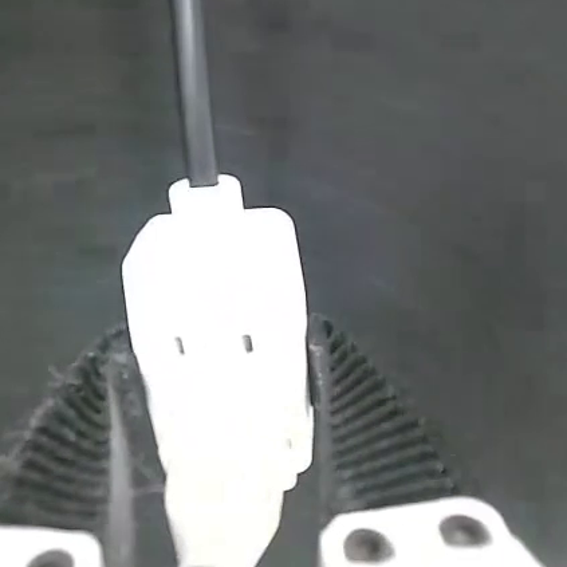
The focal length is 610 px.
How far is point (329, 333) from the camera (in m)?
0.122
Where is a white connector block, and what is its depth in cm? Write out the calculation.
Location: (212, 276)
Opposite edges: (147, 392), (305, 372)
Apparent span = √((305 - 147)² + (392 - 372)²) = 159 px
Physical span ≈ 2.9 cm
Depth = focal length × physical span / apparent span = 610 × 2.9 / 159 = 11.1 cm
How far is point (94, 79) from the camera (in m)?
0.126
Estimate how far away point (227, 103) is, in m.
0.133
